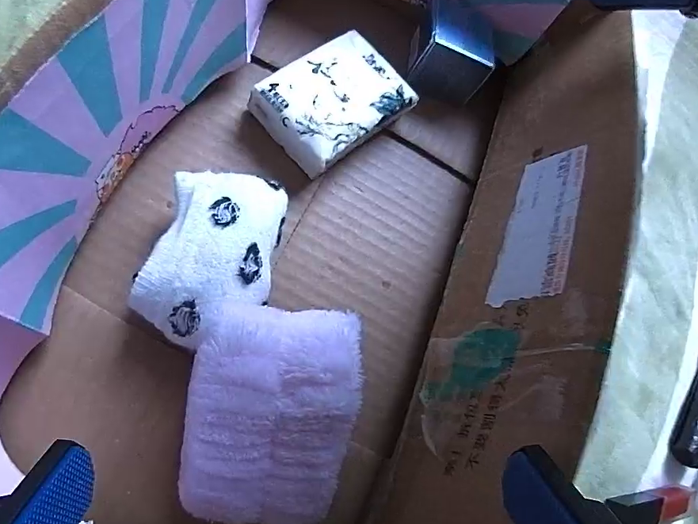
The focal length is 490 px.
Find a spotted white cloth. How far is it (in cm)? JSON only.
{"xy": [213, 260], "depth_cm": 15.9}
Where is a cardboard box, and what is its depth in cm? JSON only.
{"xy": [530, 331], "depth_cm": 14.1}
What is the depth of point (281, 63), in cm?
21.6
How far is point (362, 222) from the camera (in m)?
0.213
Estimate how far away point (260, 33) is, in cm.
21.5
